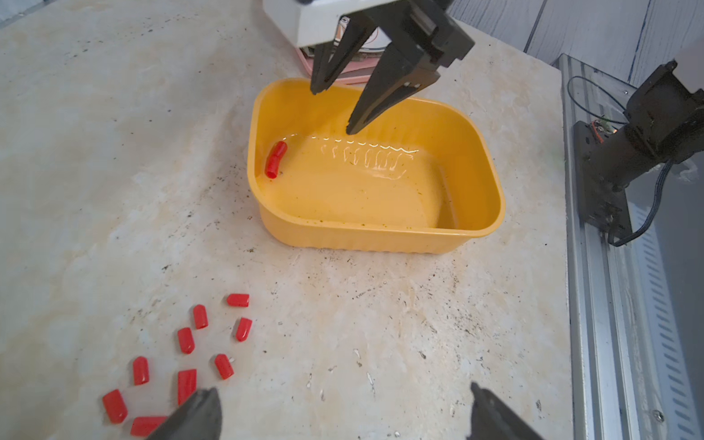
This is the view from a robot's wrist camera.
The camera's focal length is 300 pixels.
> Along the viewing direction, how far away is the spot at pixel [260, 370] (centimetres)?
23.0 centimetres
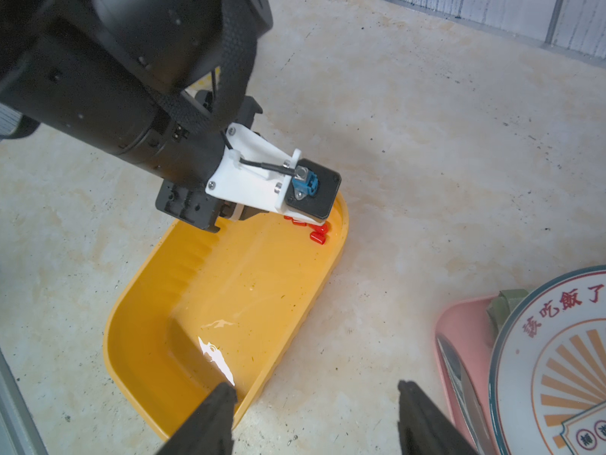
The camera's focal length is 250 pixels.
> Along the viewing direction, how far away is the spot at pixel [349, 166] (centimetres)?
31.7 centimetres
